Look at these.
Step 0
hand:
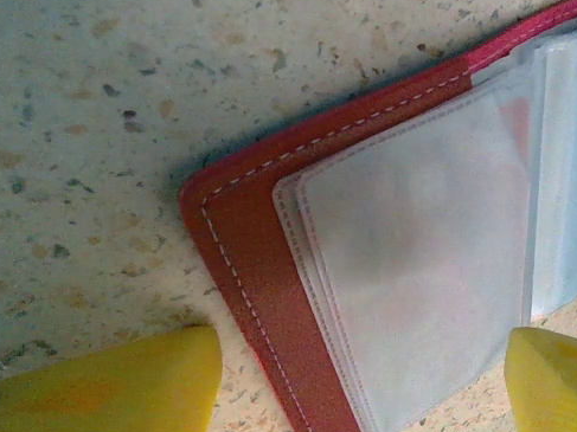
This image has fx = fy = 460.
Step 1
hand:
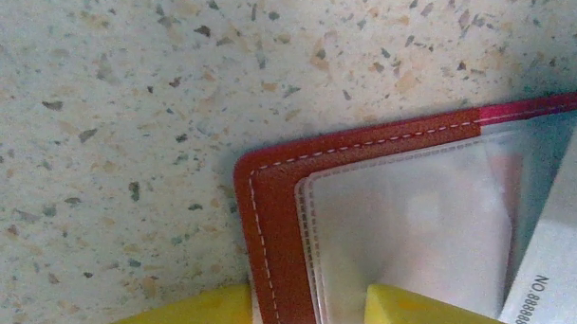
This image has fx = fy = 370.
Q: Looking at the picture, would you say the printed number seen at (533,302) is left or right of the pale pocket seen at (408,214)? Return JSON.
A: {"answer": "right"}
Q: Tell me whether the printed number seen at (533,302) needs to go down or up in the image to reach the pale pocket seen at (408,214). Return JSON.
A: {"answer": "up"}
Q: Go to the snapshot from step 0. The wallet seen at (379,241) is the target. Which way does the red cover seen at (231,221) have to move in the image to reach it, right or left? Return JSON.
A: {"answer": "right"}
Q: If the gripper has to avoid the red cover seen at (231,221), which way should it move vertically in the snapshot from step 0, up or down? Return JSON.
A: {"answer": "down"}
